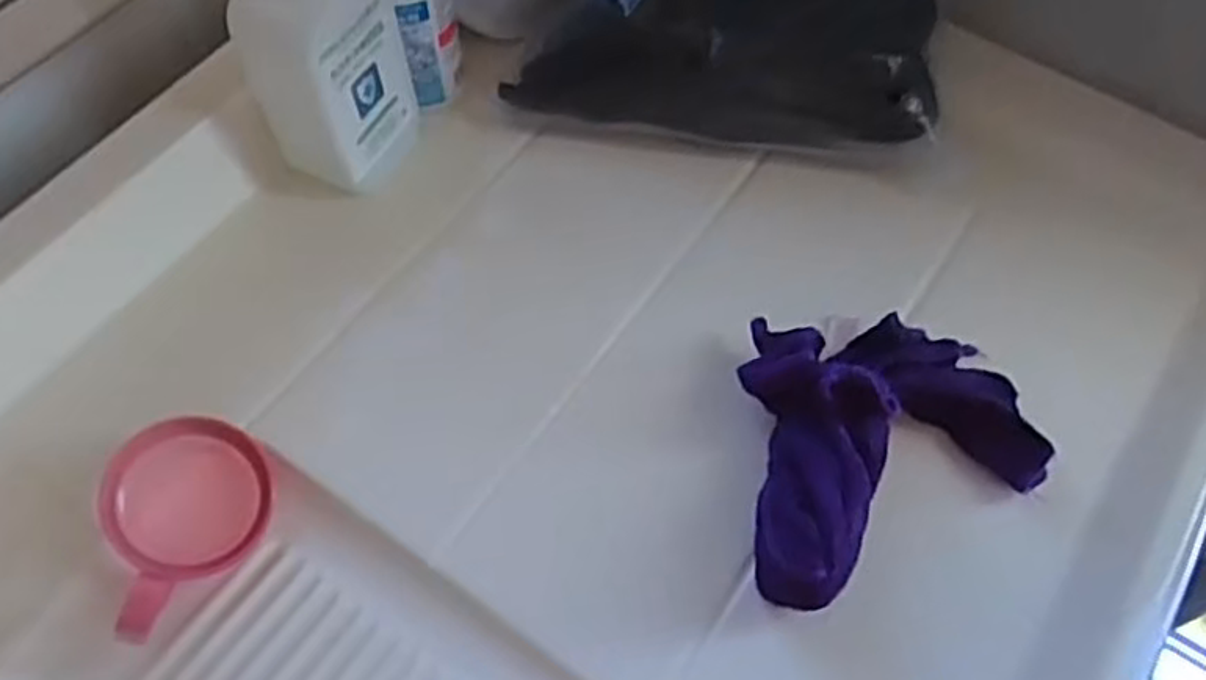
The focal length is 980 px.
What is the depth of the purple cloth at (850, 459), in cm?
48.6
